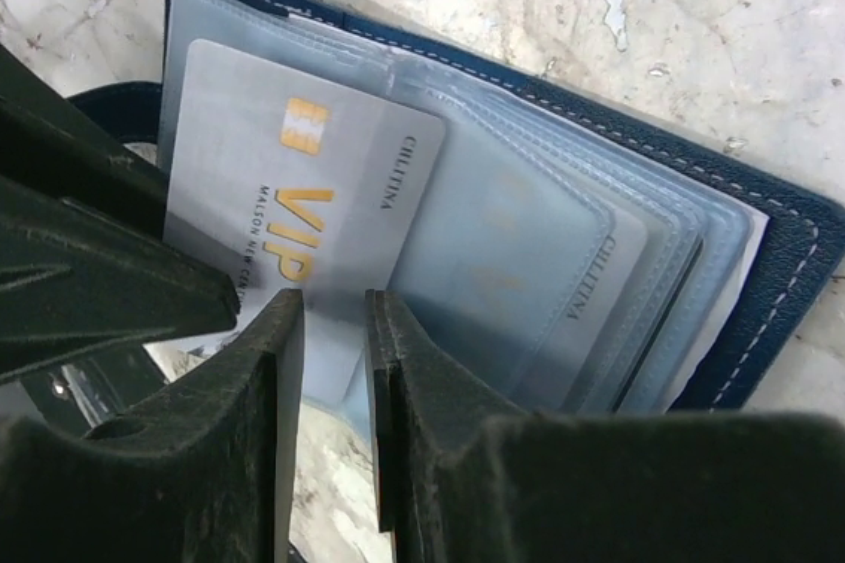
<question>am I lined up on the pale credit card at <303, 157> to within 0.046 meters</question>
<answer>Yes.</answer>
